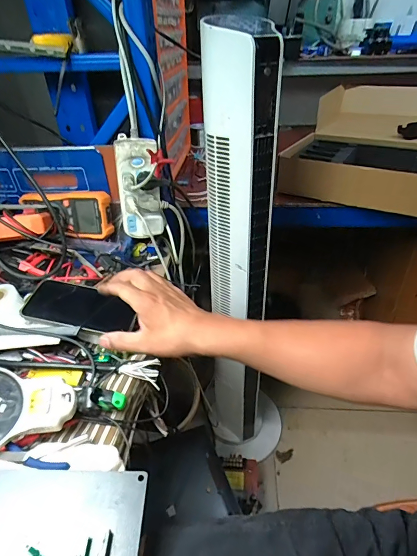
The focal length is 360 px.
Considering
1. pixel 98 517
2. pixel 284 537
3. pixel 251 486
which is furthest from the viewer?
pixel 251 486

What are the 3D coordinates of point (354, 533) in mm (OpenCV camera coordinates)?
(153, 267, 373)

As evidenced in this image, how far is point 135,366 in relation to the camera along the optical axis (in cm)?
49.3

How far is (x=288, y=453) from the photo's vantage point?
1.064 metres

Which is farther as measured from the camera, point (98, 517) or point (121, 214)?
point (121, 214)

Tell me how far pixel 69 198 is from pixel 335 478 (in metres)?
1.005

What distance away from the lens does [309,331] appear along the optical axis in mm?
412

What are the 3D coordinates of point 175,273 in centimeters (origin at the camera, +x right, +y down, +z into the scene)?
(-7.0, -1.1, 75.9)

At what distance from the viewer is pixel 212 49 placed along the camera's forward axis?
1.647ft

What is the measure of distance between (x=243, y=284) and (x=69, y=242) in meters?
0.342

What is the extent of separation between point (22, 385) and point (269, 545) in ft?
1.044

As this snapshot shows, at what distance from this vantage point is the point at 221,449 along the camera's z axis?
106.1 cm

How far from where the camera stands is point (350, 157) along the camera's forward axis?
88.4 centimetres

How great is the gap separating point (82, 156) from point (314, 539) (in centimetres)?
65.2

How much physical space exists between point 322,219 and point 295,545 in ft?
2.048

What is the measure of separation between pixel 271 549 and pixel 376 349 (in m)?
0.230

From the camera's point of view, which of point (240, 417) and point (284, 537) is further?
point (240, 417)

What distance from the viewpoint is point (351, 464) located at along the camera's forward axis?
102.3 cm

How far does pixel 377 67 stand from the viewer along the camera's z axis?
1.041 metres

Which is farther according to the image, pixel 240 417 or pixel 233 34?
pixel 240 417

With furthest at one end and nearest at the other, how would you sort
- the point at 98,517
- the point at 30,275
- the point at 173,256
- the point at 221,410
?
the point at 221,410
the point at 173,256
the point at 30,275
the point at 98,517

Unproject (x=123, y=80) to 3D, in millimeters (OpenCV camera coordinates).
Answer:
(-137, -317, 573)

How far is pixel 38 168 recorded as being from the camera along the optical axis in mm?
658
